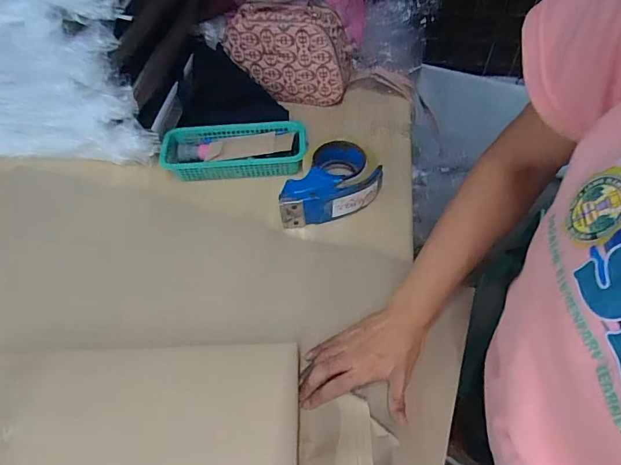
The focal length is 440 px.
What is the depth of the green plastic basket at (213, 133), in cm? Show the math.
Endpoints: (159, 154), (308, 146)
True size ≈ 23.9 cm
Apparent size = √((308 − 159)² + (154 − 146)²) = 149 px
Distance = focal length × true size ÷ apparent size = 440 × 23.9 ÷ 149 = 70.6 cm
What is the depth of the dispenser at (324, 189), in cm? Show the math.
Endpoints: (283, 186), (381, 186)
True size ≈ 14.8 cm
Apparent size = 381 − 283 = 98 px
Distance = focal length × true size ÷ apparent size = 440 × 14.8 ÷ 98 = 66.4 cm
